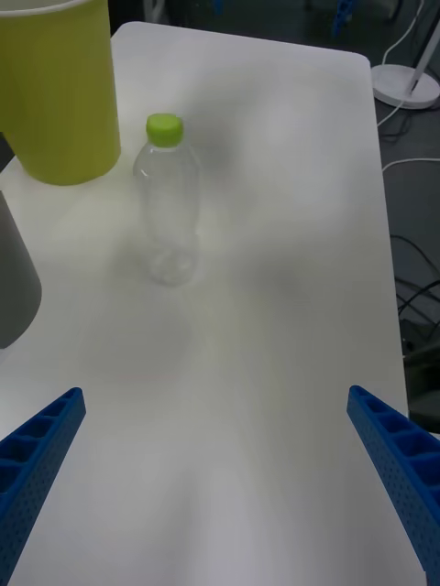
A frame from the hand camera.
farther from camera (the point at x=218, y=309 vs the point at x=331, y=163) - the point at x=331, y=163
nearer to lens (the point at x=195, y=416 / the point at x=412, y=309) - the point at x=195, y=416
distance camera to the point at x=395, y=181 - 179 cm
